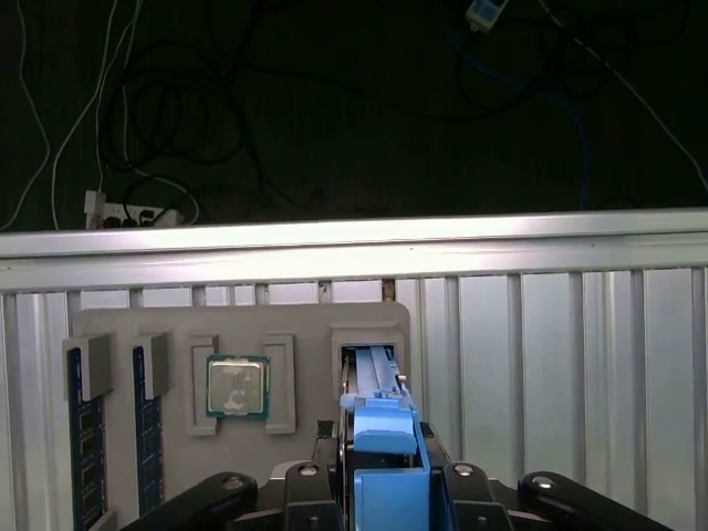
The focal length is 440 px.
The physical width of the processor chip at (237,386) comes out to 35 millimetres.
